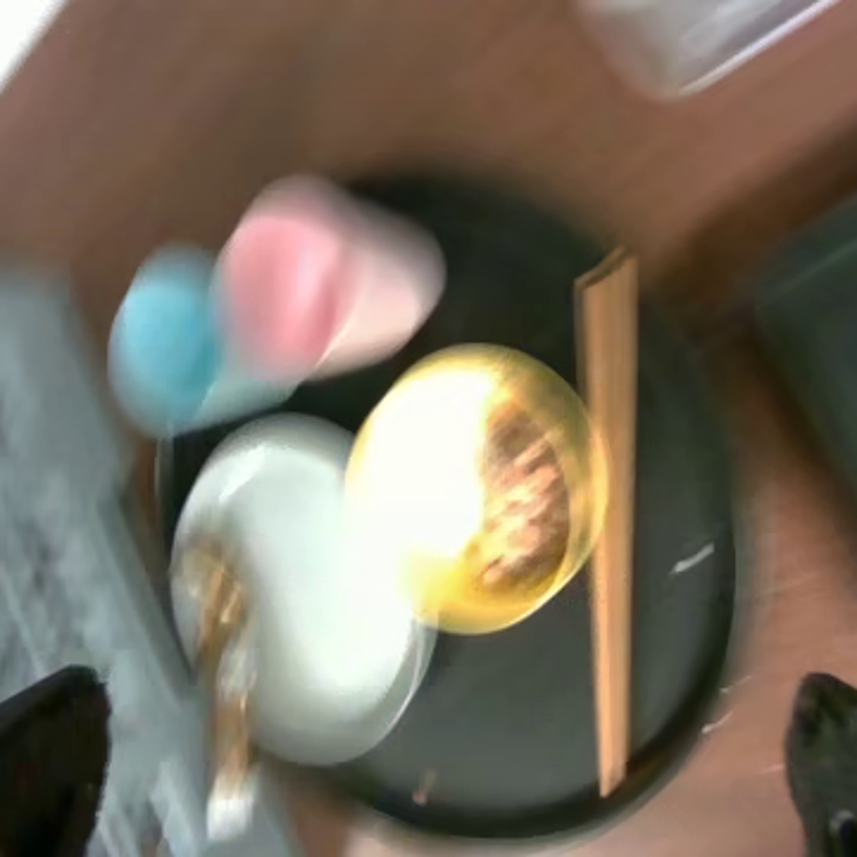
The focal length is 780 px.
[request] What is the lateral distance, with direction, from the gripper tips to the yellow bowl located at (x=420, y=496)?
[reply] Around 13 millimetres to the left.
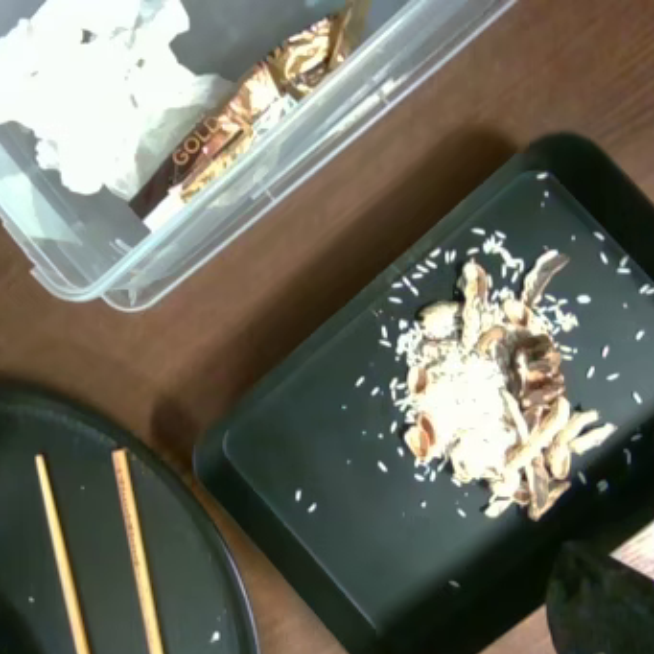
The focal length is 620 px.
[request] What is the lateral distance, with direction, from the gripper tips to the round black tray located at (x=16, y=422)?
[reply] Around 151 millimetres to the left.
